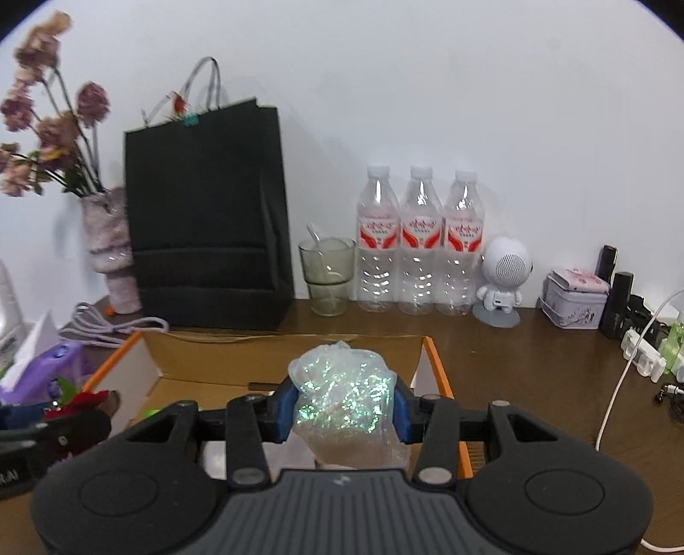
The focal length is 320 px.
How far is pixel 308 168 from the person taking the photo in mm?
463

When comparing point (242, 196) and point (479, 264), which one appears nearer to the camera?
point (242, 196)

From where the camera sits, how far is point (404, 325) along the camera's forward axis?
473 millimetres

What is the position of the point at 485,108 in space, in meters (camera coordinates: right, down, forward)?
(0.215, -0.302, 0.378)

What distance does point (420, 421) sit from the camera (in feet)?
0.30

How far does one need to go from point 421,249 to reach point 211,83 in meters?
0.45

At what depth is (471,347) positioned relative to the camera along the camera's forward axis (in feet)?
1.35

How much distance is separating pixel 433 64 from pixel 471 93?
2.85 inches

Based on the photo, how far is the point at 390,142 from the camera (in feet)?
1.41

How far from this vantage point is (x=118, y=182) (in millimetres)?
499

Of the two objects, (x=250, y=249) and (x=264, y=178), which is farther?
(x=250, y=249)

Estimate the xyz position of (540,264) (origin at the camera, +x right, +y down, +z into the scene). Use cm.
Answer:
(34.3, -7.5, 47.8)

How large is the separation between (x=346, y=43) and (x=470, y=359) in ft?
1.62

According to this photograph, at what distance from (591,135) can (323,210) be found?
0.49m

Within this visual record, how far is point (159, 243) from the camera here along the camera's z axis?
0.42 meters

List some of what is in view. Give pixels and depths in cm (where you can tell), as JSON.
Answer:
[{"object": "crumpled iridescent plastic wrap", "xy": [346, 393], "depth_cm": 12.0}, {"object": "small white robot-shaped speaker", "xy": [505, 278], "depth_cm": 42.9}, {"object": "tin", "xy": [575, 299], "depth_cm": 41.3}, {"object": "brown table", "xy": [535, 363], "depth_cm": 36.8}, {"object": "power strip", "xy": [646, 354]}, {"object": "glass", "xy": [327, 278]}]

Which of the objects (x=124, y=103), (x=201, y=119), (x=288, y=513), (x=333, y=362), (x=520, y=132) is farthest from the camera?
(x=124, y=103)

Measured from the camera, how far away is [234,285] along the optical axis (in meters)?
0.44
